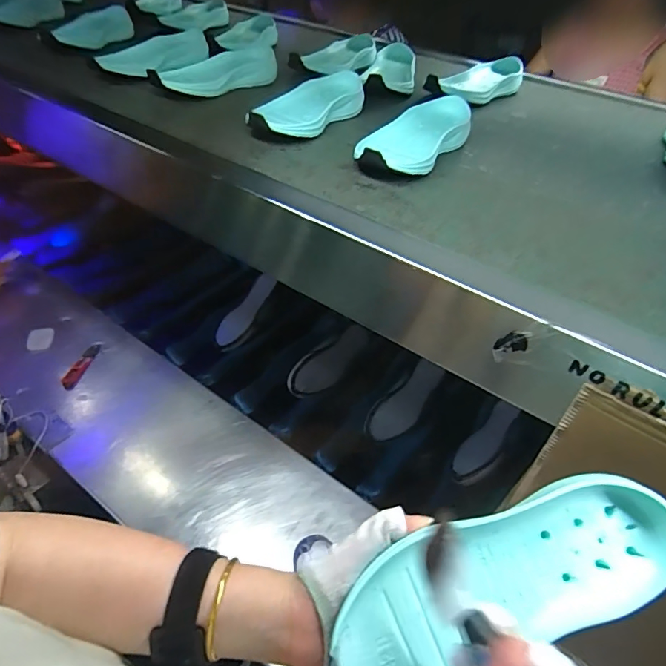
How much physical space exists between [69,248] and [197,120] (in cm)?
67.5

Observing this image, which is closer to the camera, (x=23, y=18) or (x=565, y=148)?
(x=565, y=148)

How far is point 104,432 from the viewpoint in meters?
0.719

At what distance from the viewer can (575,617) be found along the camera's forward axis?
0.864 ft

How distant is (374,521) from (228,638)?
12.0 cm

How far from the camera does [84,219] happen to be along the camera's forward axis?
3.674 feet

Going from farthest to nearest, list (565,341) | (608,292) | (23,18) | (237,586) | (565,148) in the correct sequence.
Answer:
(23,18) → (565,148) → (608,292) → (565,341) → (237,586)

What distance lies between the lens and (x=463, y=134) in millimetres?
580

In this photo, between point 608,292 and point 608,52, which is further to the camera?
point 608,52

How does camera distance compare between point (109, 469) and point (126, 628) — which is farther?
point (109, 469)

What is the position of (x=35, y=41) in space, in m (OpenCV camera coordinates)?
(-0.530, -0.520, 0.801)

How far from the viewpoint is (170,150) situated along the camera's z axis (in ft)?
1.697

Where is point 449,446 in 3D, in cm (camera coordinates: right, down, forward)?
(19.8, 19.3, 76.4)

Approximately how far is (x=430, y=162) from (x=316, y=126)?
172 millimetres

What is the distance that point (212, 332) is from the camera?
93.5 centimetres

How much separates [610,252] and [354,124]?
38.9 cm

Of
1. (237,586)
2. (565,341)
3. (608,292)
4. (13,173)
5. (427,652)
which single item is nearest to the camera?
(427,652)

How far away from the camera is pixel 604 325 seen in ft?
1.128

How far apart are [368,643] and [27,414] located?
0.674m

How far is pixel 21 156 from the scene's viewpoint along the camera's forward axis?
1.335m

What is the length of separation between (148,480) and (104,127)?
1.580 ft

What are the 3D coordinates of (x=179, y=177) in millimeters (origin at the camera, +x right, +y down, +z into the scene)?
(-181, -183, 527)

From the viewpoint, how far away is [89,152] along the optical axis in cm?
58.8
